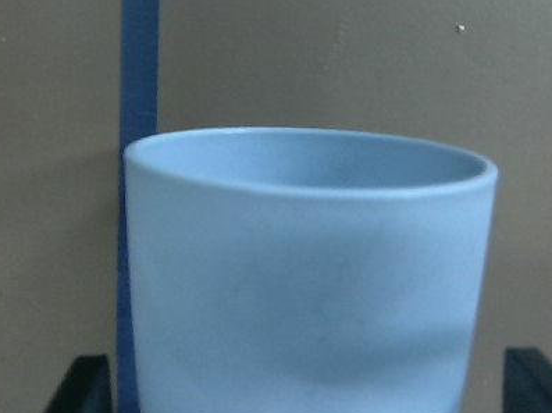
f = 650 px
Input: Please report the distance between the fingertips and the cup.
Output: about 35 millimetres
